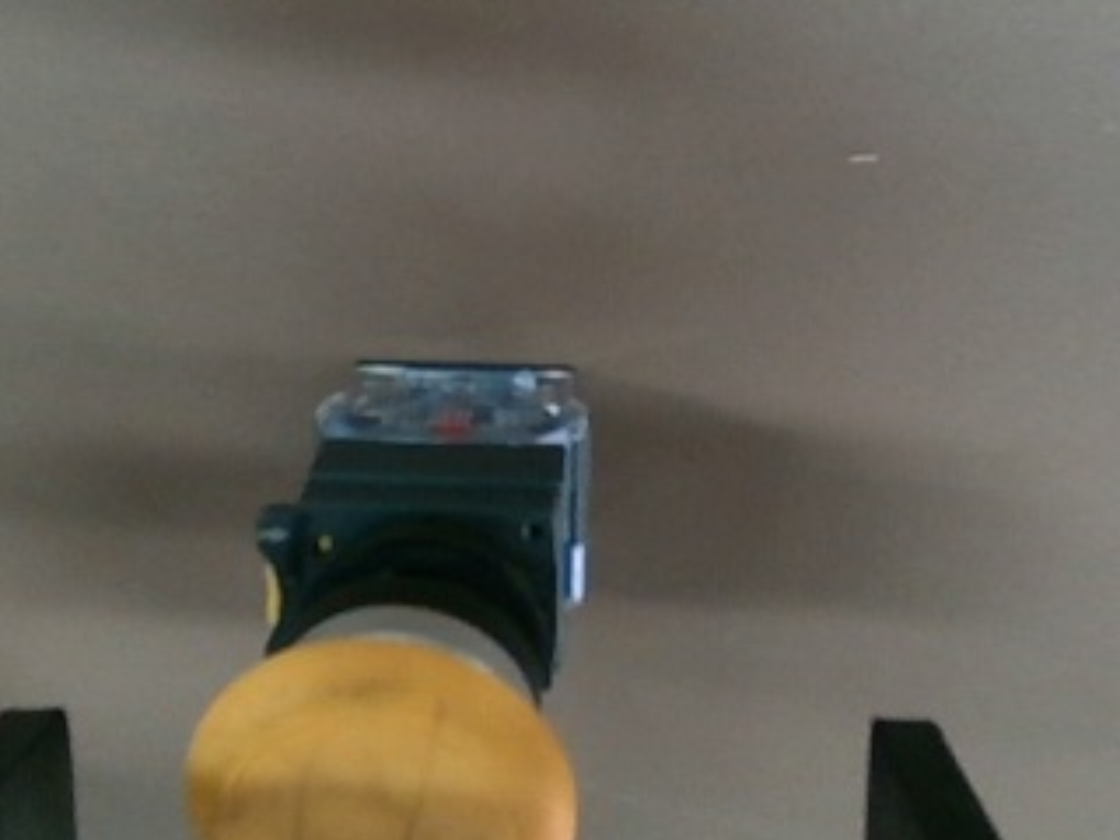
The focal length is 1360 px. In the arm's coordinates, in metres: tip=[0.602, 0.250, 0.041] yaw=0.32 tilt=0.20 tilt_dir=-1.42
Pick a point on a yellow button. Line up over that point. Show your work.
Yellow button: at (383, 799)
Going straight down, the gripper lands at: (483, 753)
Error right in the image ≈ -0.007 m
Error up in the image ≈ 0.018 m (measured parallel to the ground, though from here the point appears below the landing spot)
Image right, in the arm's axes = (cos(yaw), sin(yaw)) = (cos(0.32), sin(0.32)) = (0.949, 0.315)
Image up, in the arm's axes = (-sin(yaw), cos(yaw)) = (-0.315, 0.949)
Move = error right × image right + error up × image up = -0.007 × (0.949, 0.315) + 0.018 × (-0.315, 0.949) = (-0.012, 0.015) m
New position = tip + move = (0.602, 0.250) + (-0.012, 0.015) = (0.590, 0.265) m
Distance to move = √((-0.012)² + 0.015²) = 0.019 m
Lined up already (within 0.02 m)? 0.019 < 0.02, so yes
